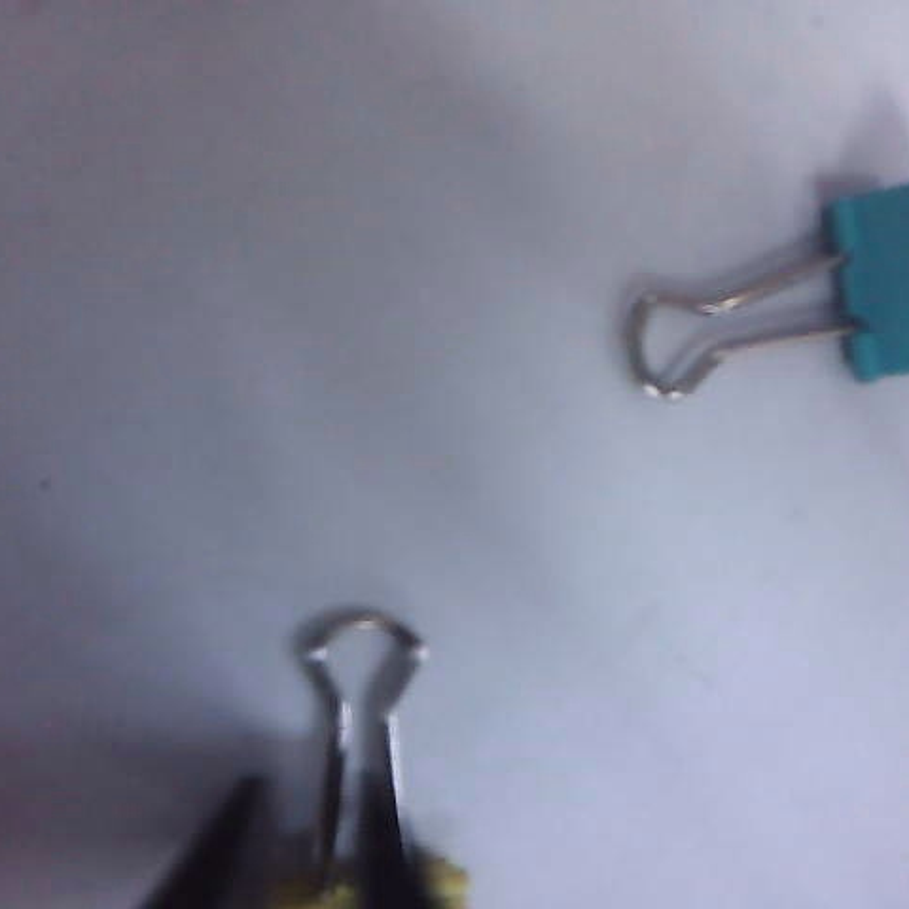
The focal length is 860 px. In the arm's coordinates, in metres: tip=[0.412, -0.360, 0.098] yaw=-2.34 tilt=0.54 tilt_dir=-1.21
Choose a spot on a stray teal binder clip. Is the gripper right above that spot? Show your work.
Stray teal binder clip: at (900, 241)
Where the gripper would land: (304, 770)
Gap right in the image ≈ 0.076 m
Gap up in the image ≈ 0.068 m
Image right, in the arm's axes = (cos(yaw), sin(yaw)) = (cos(-2.34), sin(-2.34)) = (-0.696, -0.718)
Image up, in the arm's axes = (-sin(yaw), cos(yaw)) = (0.718, -0.696)
Move = gap right · image right + gap up · image up = 0.076 · (-0.696, -0.718) + 0.068 · (0.718, -0.696) = (-0.004, -0.102) m
Target = tip + move = (0.412, -0.360) + (-0.004, -0.102) = (0.408, -0.462) m
Length of the move = √((-0.004)² + (-0.102)²) = 0.102 m
Lined up (within 0.02 m)? 0.102 ≥ 0.02, so no
